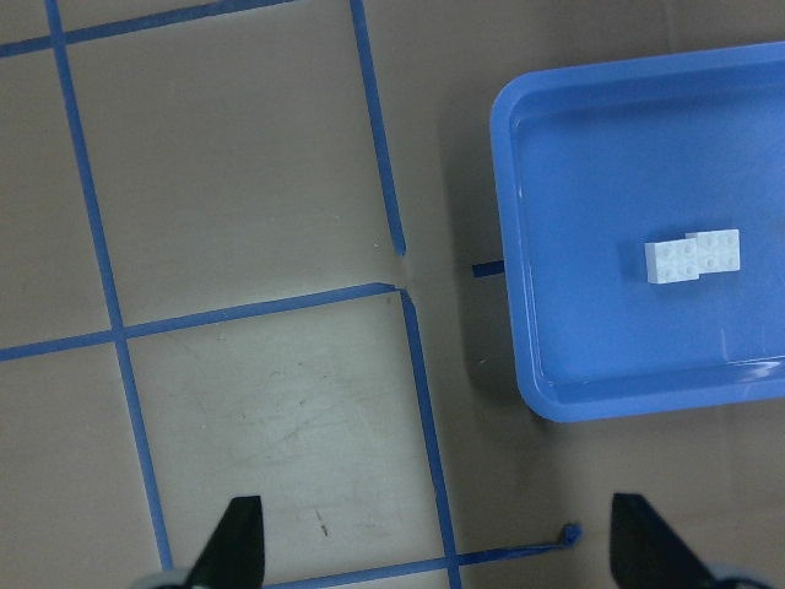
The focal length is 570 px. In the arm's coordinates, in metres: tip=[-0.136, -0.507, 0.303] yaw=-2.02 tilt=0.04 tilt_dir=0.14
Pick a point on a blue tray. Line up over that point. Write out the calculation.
Blue tray: at (620, 156)
Spot straight below the gripper: (418, 337)
Error right in the picture ≈ 0.162 m
Error up in the picture ≈ 0.146 m
Picture right, in the arm's axes = (cos(yaw), sin(yaw)) = (cos(-2.02), sin(-2.02)) = (-0.434, -0.901)
Picture up, in the arm's axes = (-sin(yaw), cos(yaw)) = (0.901, -0.434)
Move = error right × picture right + error up × picture up = 0.162 × (-0.434, -0.901) + 0.146 × (0.901, -0.434) = (0.061, -0.209) m
Goal = tip + move = (-0.136, -0.507) + (0.061, -0.209) = (-0.075, -0.716) m
Length of the move = √(0.061² + (-0.209)²) = 0.218 m
Lined up to begin with (within 0.02 m)? 0.218 ≥ 0.02, so no
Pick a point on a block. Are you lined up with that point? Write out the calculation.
Block: at (671, 260)
Spot straight below the gripper: (418, 337)
Error right in the picture ≈ 0.196 m
Error up in the picture ≈ 0.062 m
Picture right, in the arm's axes = (cos(yaw), sin(yaw)) = (cos(-2.02), sin(-2.02)) = (-0.434, -0.901)
Picture up, in the arm's axes = (-sin(yaw), cos(yaw)) = (0.901, -0.434)
Move = error right × picture right + error up × picture up = 0.196 × (-0.434, -0.901) + 0.062 × (0.901, -0.434) = (-0.029, -0.204) m
Goal = tip + move = (-0.136, -0.507) + (-0.029, -0.204) = (-0.165, -0.711) m
Length of the move = √((-0.029)² + (-0.204)²) = 0.206 m
Lined up (within 0.02 m)? 0.206 ≥ 0.02, so no
